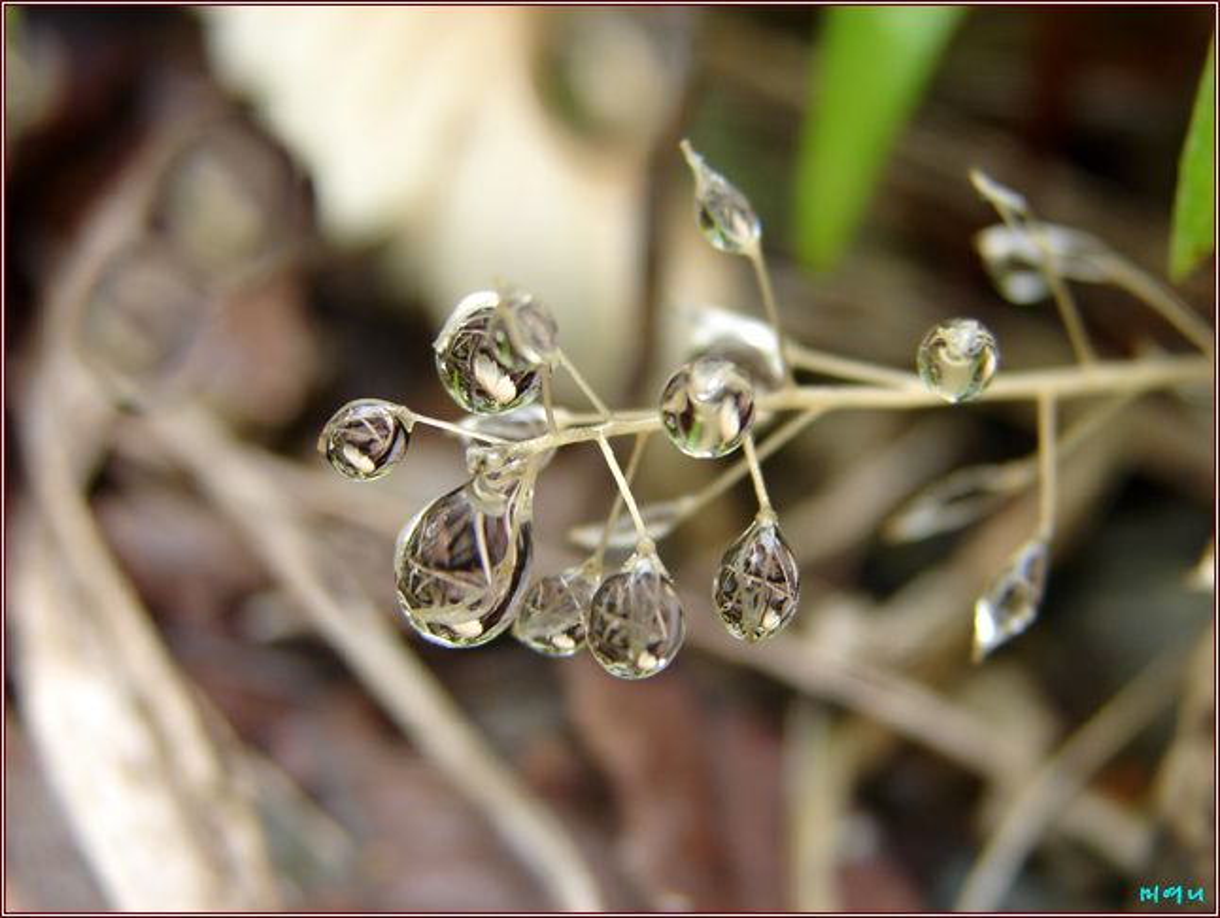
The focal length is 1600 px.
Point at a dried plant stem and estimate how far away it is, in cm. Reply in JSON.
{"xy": [376, 652], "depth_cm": 6.7}
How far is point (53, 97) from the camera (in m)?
0.08
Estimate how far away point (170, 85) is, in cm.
8.3
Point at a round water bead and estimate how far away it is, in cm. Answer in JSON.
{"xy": [463, 565], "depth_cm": 4.2}
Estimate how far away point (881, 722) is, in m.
0.07
